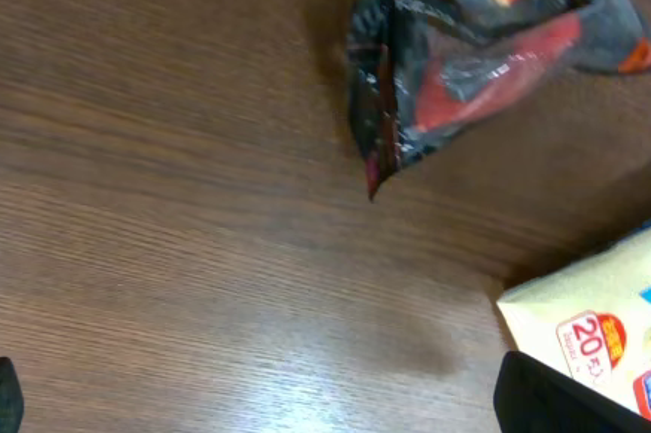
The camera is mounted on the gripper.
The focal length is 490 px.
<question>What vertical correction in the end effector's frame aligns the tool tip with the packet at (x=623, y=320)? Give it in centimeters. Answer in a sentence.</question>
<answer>Shift 8.1 centimetres down.</answer>
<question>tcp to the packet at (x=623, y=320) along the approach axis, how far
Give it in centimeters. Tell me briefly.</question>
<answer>11.8 centimetres more.</answer>
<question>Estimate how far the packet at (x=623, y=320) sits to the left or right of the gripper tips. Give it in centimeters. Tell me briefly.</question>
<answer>Close to 17.9 centimetres to the right.</answer>
